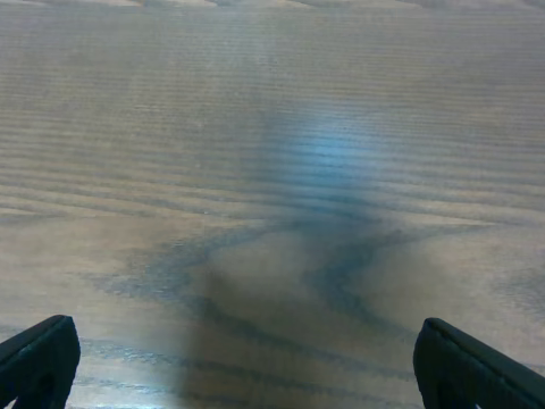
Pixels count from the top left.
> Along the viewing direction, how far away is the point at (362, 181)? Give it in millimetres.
Approx. 226 mm.
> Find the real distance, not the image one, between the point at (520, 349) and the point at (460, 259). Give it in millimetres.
Approx. 50 mm.
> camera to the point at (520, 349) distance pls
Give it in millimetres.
Approx. 192 mm.
